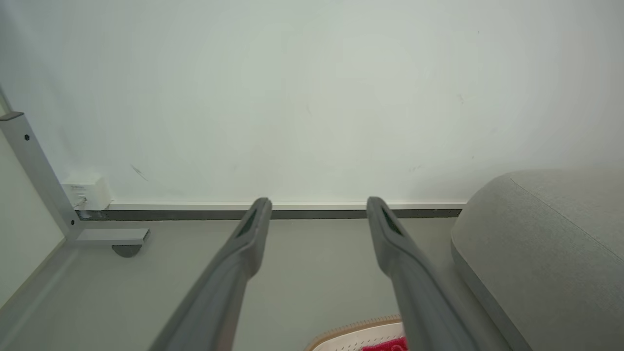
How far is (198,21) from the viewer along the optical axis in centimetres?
49.2

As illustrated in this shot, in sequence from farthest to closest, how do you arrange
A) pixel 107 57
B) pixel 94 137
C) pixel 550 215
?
1. pixel 94 137
2. pixel 107 57
3. pixel 550 215

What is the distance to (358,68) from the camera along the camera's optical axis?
58.4 cm

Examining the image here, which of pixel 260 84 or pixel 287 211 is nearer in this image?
pixel 260 84

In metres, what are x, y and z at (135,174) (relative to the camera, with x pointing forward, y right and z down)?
(0.663, -0.504, -0.032)

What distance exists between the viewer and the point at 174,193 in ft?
2.335

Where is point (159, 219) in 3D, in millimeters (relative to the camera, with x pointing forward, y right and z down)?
(745, -487, 109)

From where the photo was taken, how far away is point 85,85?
20.73 inches

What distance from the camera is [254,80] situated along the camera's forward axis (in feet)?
1.874

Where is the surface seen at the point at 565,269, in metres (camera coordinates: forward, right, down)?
(0.378, 0.428, 0.143)

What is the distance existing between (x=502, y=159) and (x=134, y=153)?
1.145m

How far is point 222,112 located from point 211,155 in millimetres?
129

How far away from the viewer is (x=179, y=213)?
0.743 metres

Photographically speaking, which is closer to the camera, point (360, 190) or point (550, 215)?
point (550, 215)

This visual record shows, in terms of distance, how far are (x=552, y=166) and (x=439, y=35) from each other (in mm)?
692

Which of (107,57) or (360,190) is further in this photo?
(360,190)

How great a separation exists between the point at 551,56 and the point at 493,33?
211 mm

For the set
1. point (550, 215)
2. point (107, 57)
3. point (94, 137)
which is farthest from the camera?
point (94, 137)

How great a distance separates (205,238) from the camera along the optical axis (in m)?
0.712

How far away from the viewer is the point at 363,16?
0.524 meters

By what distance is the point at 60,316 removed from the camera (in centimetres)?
48.1

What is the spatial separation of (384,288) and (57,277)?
82.9 cm

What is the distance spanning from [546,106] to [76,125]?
1328 mm
